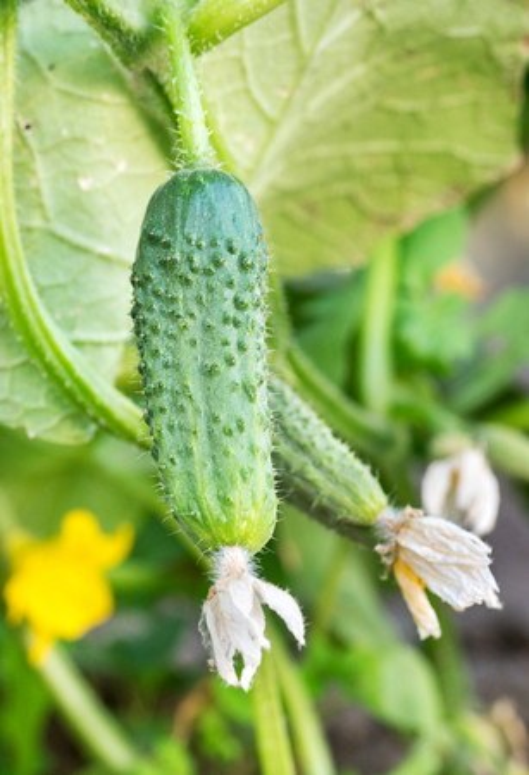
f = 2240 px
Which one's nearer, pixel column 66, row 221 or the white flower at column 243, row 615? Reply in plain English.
Out of pixel column 66, row 221 and the white flower at column 243, row 615, closest to the camera is the white flower at column 243, row 615.
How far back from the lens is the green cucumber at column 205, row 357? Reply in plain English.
Along the camera's viewing axis, the green cucumber at column 205, row 357 is 52.8 centimeters out.
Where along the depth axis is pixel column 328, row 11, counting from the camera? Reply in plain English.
Pixel column 328, row 11 appears at a camera distance of 63.8 centimeters.
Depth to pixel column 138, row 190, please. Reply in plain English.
Pixel column 138, row 190 is at a depth of 64.7 centimeters.
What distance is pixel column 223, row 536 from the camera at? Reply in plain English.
From the look of it, pixel column 223, row 536 is 51.5 centimeters from the camera.
